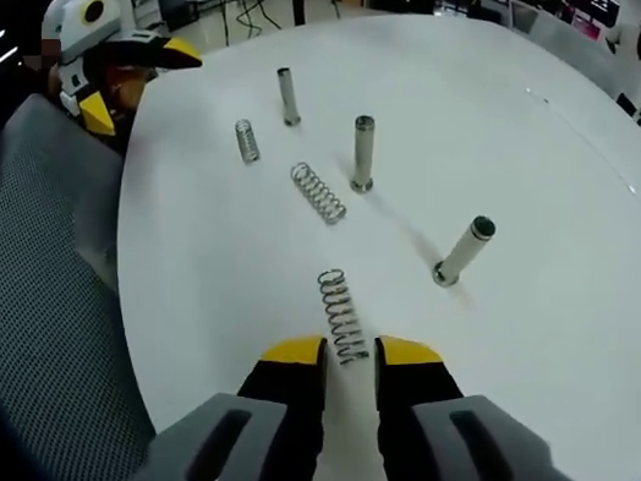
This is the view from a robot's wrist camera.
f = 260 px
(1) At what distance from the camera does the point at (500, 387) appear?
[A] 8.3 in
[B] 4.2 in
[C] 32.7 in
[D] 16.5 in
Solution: [B]
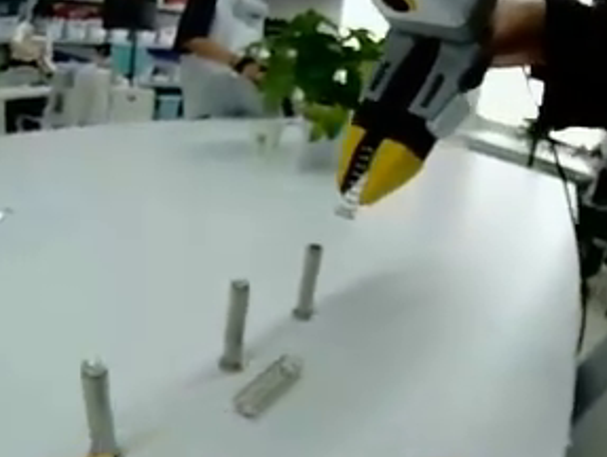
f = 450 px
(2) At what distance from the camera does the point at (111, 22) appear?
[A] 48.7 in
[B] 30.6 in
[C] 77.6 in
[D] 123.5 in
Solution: [D]
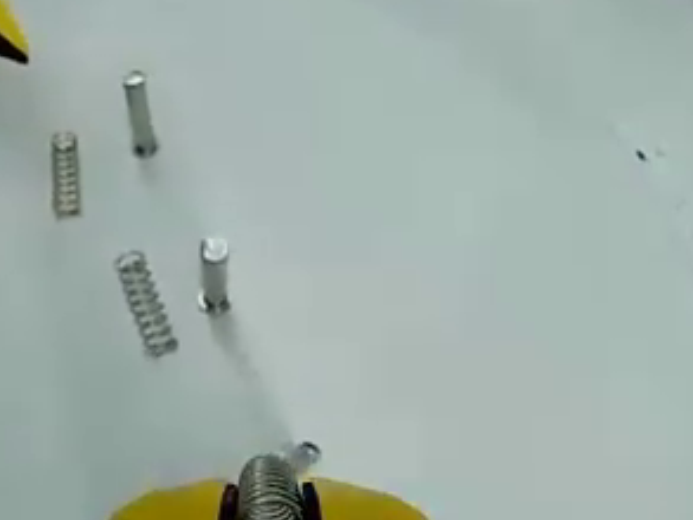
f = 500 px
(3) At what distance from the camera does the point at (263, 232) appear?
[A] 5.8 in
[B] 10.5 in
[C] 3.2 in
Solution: [B]
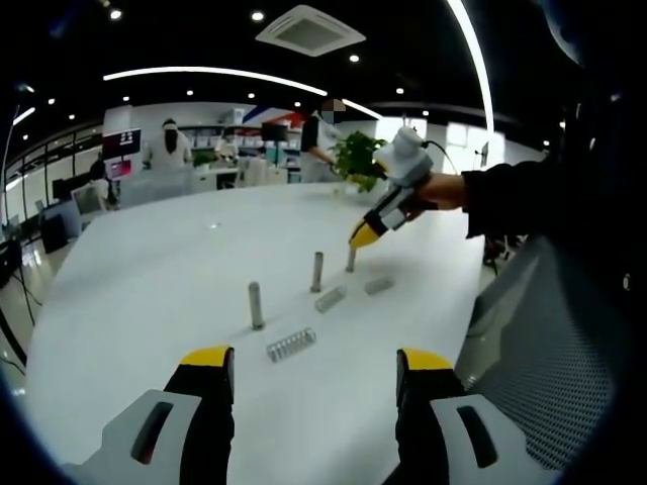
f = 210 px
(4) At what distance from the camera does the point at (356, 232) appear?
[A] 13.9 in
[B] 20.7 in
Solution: [A]
